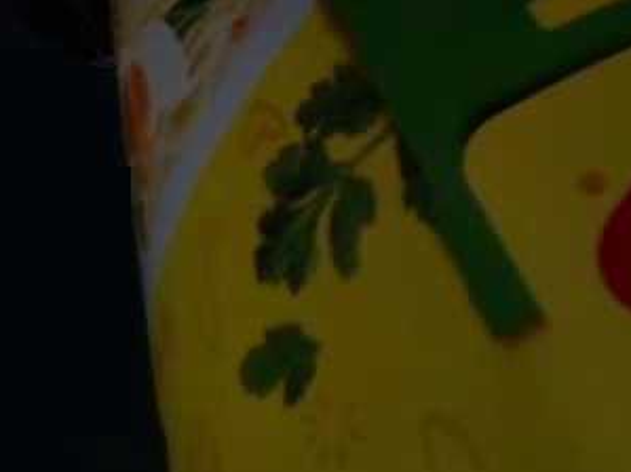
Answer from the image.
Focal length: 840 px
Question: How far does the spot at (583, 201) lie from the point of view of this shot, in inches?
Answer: It's about 2 inches away.

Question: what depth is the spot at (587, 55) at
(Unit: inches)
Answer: That's 2 inches.

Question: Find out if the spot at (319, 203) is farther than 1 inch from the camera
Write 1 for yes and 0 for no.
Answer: 1

